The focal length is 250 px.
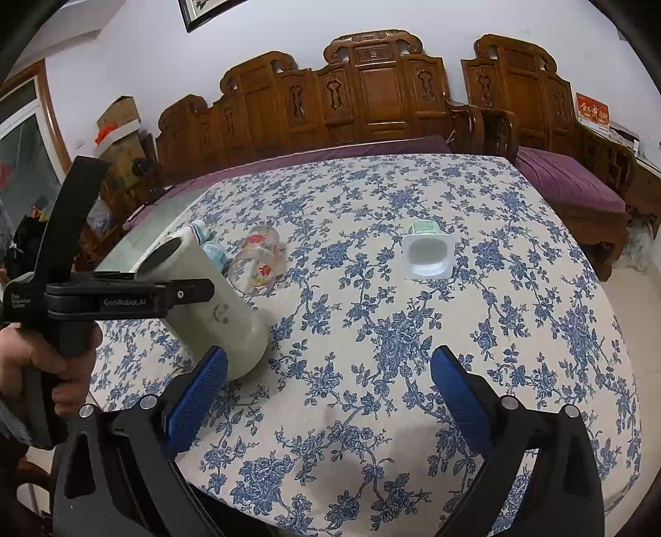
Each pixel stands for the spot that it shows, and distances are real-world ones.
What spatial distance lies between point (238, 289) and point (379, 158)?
533 mm

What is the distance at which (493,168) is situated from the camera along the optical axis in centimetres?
50.1

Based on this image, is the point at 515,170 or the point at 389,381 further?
the point at 515,170

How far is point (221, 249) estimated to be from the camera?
1.278ft

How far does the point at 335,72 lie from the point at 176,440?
149.9 centimetres

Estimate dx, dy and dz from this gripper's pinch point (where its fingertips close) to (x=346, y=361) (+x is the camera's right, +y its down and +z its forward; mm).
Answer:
(16, 47, 118)

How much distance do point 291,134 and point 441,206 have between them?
3.874ft

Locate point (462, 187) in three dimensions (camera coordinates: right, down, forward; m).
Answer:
(0.274, -0.188, 0.452)

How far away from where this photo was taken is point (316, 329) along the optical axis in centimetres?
28.5

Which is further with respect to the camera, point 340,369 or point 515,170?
point 515,170

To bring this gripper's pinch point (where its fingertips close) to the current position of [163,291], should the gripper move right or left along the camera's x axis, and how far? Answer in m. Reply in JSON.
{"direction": "left", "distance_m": 0.098}

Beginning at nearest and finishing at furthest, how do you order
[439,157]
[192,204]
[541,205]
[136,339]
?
[136,339]
[541,205]
[439,157]
[192,204]

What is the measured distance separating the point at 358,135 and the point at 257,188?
80.2cm

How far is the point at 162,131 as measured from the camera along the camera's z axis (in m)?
1.441

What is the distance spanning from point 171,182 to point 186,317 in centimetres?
207.4

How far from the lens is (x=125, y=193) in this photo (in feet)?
4.564

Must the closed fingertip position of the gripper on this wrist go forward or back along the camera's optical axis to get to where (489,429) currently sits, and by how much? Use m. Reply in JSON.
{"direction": "back", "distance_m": 0.071}

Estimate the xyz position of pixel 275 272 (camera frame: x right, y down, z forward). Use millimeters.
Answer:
(-80, -9, 373)

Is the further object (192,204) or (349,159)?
(192,204)

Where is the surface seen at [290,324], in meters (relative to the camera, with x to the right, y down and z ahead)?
(-0.047, 0.055, 0.297)

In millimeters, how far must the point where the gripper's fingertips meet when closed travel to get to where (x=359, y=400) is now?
116

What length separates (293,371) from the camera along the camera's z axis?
0.820 feet

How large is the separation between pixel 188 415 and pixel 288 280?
286 mm

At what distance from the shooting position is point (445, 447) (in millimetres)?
162

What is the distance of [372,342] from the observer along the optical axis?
0.843 feet

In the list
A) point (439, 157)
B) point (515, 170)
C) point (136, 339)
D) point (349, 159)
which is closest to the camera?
point (136, 339)

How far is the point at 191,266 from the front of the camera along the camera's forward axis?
17.7 cm
